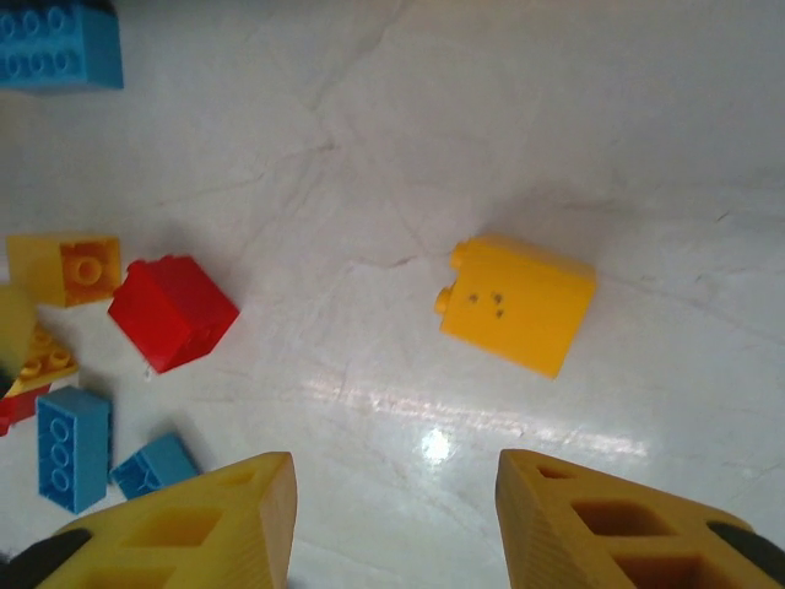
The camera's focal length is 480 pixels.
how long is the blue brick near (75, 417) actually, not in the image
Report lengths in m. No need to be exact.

~0.07 m.

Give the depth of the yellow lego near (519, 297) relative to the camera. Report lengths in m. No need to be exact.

~0.14 m.

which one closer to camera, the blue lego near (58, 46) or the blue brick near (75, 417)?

The blue lego.

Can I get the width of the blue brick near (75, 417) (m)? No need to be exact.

~0.04 m.

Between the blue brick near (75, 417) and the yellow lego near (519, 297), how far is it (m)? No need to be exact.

~0.24 m.

